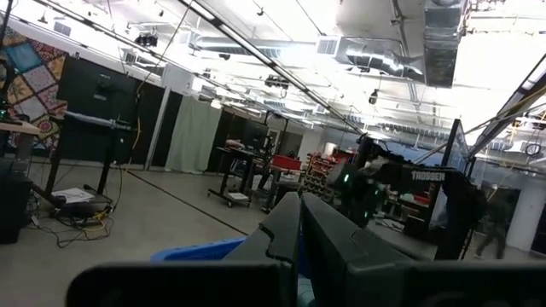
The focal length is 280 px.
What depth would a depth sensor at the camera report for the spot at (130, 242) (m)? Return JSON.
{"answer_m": 2.80}
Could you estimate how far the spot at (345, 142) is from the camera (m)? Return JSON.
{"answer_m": 5.91}
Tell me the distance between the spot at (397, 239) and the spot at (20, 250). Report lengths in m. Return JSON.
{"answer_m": 2.87}
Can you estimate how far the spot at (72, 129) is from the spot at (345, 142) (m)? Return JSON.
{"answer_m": 4.74}
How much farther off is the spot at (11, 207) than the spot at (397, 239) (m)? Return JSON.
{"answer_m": 1.08}
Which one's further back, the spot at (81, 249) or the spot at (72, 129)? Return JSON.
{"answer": "spot at (72, 129)"}
